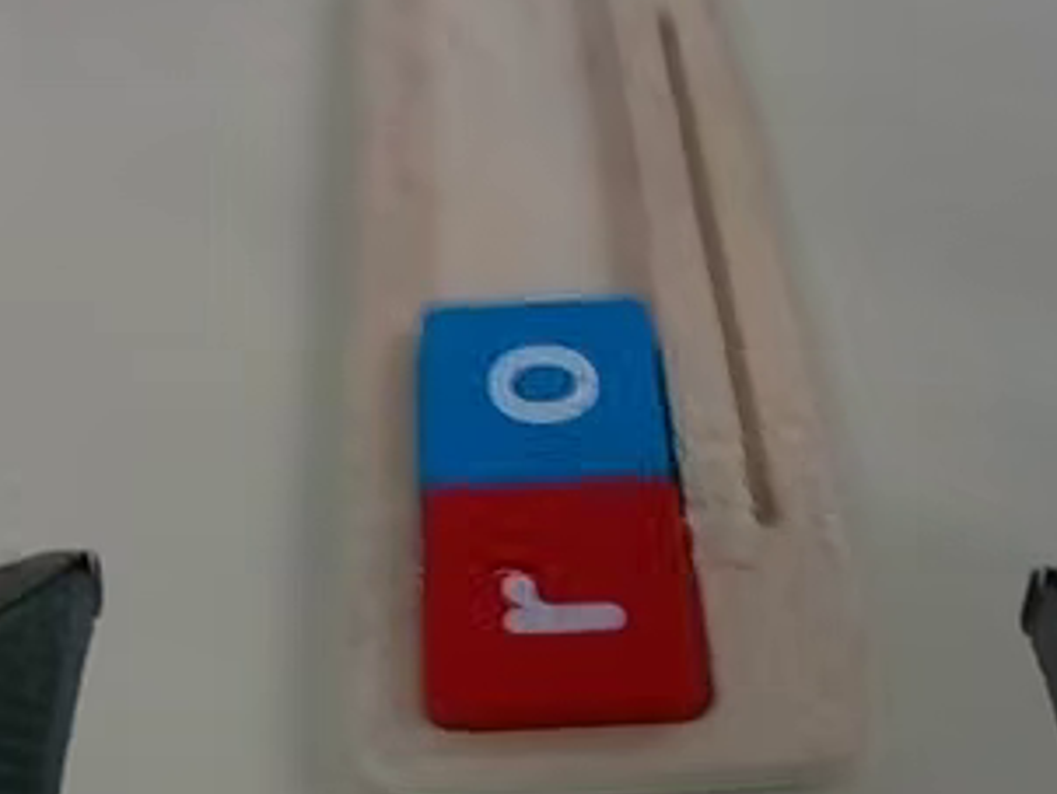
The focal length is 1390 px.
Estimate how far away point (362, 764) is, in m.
0.161
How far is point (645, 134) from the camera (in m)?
0.228
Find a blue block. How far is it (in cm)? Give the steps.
Position in the image: (533, 393)
Edges: (418, 399), (659, 386)
Apparent span = √((659 − 418)² + (399 − 386)²) = 241 px
Real span ≈ 3.2 cm
Distance = focal length × real span ÷ apparent span = 1390 × 3.2 ÷ 241 = 18.5 cm
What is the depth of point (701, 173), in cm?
22.2
